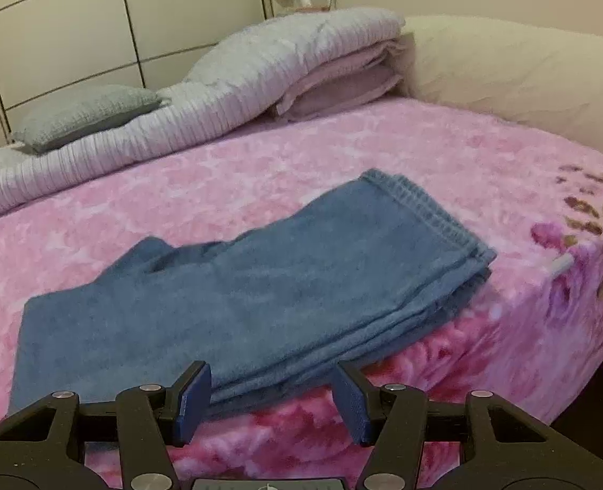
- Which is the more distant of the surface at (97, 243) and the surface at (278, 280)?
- the surface at (97, 243)
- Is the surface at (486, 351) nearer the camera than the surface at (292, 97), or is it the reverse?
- the surface at (486, 351)
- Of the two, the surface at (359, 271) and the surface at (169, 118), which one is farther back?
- the surface at (169, 118)
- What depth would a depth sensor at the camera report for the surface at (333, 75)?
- around 989 millimeters
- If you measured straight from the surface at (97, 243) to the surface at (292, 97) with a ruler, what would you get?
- around 623 millimeters
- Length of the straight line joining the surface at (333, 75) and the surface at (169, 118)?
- around 444 millimeters
